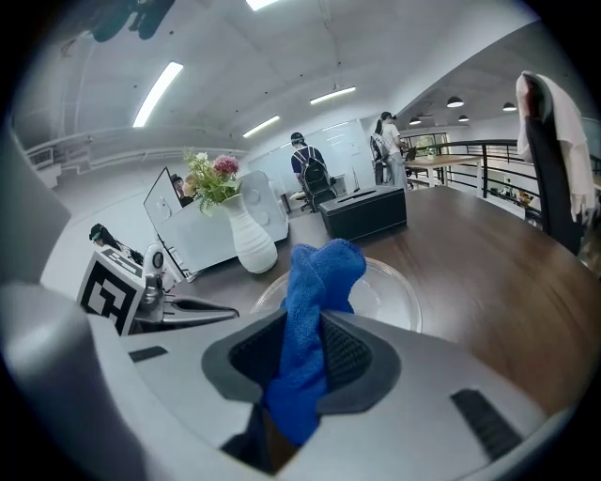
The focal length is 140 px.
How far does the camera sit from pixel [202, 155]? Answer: 236 mm
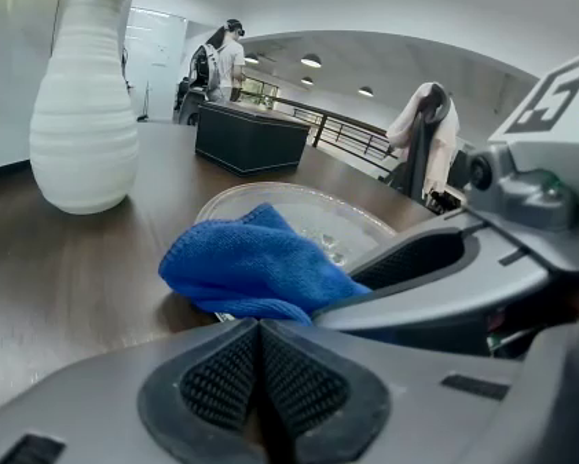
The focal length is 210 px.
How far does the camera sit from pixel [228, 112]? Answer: 278 mm
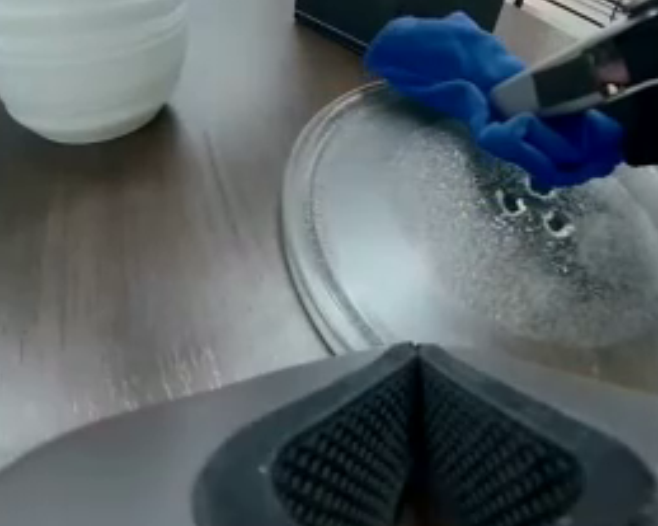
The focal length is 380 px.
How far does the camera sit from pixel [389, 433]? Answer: 101 mm
